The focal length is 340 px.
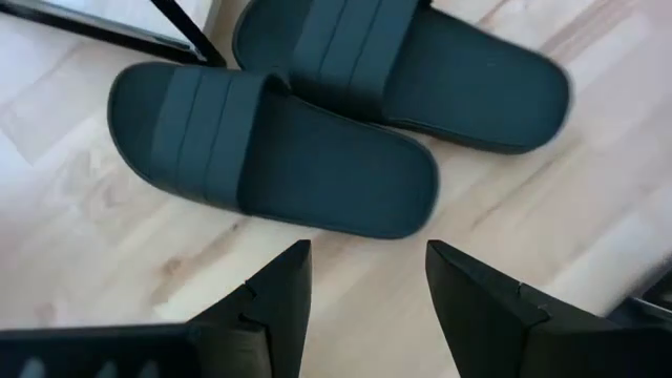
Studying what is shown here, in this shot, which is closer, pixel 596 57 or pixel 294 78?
pixel 294 78

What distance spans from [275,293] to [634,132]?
32.7 cm

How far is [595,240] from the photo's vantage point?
0.27 metres

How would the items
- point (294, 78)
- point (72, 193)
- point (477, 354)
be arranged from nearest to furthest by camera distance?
point (477, 354), point (294, 78), point (72, 193)

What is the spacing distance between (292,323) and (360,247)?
0.19 metres

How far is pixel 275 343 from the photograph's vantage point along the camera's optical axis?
0.06m

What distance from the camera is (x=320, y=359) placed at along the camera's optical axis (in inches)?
10.25

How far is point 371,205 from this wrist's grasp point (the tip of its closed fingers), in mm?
122

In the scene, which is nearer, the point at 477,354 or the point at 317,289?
the point at 477,354

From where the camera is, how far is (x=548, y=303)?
0.215ft

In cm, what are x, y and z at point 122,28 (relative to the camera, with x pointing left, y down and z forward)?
(14.8, -11.2, 23.0)

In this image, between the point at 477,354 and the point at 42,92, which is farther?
the point at 42,92

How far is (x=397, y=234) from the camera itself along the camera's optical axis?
227mm

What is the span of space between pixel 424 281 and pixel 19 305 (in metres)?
0.31

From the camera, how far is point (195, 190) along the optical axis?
0.705 ft

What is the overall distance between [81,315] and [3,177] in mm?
125

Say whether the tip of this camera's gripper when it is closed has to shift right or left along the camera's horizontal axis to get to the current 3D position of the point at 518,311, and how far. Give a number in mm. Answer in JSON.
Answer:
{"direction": "right", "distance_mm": 23}

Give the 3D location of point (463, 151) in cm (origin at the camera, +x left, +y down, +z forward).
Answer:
(-9.9, -3.2, 26.8)

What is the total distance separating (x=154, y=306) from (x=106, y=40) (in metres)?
0.21

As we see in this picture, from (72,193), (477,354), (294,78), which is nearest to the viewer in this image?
(477,354)

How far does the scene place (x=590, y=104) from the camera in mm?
270

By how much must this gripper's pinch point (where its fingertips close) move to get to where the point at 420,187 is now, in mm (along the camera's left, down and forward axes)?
(-45, -22, 122)

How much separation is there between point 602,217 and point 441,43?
7.34 inches

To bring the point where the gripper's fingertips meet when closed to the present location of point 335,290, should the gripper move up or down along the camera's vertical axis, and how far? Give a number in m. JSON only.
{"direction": "down", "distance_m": 0.057}

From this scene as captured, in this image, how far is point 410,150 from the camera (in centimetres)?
23.4

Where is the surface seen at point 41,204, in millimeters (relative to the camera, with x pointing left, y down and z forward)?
(234, 9, 264)

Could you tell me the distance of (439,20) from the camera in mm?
243
